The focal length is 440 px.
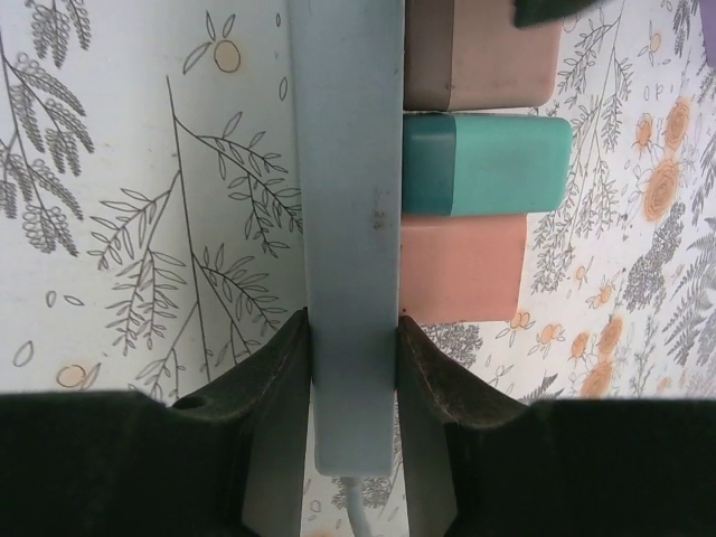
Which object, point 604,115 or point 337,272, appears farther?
point 604,115

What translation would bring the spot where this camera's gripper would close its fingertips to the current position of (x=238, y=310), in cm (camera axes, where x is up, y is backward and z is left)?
(0.4, -0.7, 4.1)

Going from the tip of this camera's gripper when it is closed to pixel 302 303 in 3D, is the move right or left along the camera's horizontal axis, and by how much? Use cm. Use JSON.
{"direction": "left", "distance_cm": 2.0}

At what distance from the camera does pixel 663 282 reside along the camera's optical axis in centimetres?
34.1

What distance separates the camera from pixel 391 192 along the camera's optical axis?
0.379 ft

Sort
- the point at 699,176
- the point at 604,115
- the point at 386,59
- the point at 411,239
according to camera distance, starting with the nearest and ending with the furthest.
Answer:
the point at 386,59
the point at 411,239
the point at 604,115
the point at 699,176

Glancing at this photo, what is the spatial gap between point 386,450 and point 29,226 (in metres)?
0.12

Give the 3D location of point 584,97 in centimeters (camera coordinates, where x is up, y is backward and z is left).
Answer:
(8.6, -22.2, -11.4)

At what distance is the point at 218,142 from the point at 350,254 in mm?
56

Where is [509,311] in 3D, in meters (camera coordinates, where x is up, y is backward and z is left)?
(-0.015, -0.150, -0.051)

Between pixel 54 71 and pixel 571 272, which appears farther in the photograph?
pixel 571 272

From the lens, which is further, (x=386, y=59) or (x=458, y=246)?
(x=458, y=246)

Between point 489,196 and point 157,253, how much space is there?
0.10 metres

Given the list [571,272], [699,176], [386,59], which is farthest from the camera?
[699,176]

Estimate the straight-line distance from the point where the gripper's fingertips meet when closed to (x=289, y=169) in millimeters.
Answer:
57

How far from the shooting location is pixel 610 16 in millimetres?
214

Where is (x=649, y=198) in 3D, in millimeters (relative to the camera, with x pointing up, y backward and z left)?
(45, -288, -191)

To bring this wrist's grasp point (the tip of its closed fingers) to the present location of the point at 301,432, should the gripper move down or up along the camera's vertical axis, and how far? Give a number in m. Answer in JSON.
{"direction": "down", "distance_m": 0.022}

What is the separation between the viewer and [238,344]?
0.526 ft

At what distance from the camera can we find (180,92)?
126 millimetres

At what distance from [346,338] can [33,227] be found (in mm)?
91

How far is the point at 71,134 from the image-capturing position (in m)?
0.12

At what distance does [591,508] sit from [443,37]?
0.387ft

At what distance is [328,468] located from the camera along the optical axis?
0.15 meters

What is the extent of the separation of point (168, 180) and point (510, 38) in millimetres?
106

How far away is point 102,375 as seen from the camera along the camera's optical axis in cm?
13.8

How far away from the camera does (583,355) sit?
12.00 inches
